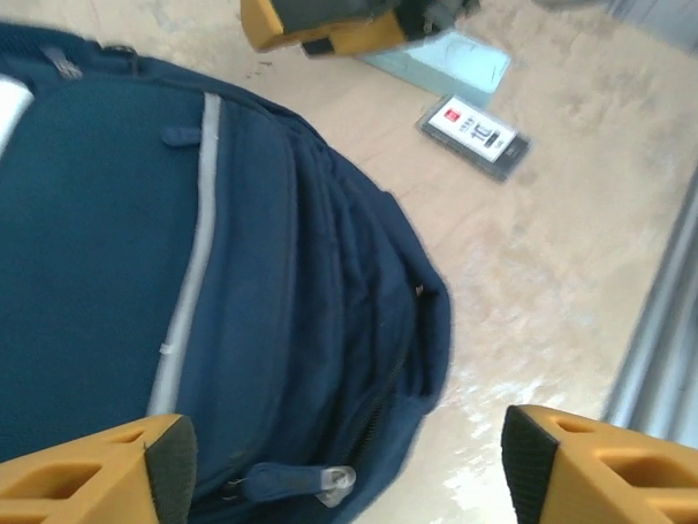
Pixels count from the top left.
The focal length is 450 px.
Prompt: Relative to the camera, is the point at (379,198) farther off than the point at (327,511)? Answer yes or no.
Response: Yes

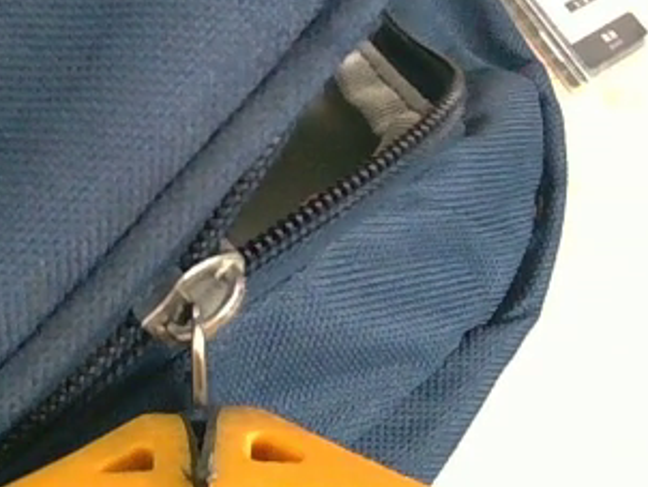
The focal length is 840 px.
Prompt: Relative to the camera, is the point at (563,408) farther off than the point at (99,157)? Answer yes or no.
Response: Yes

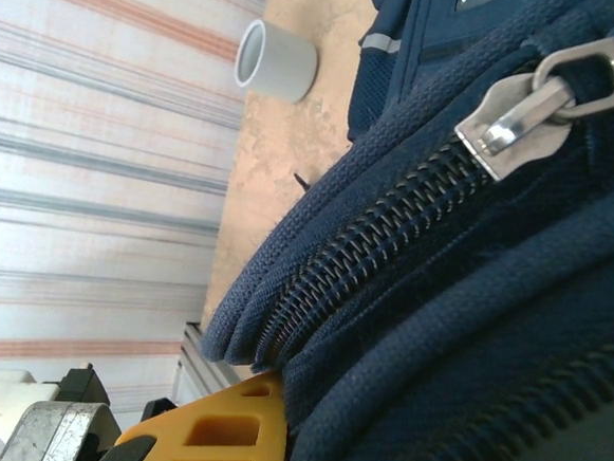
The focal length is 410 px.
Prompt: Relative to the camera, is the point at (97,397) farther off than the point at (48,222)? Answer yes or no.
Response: No

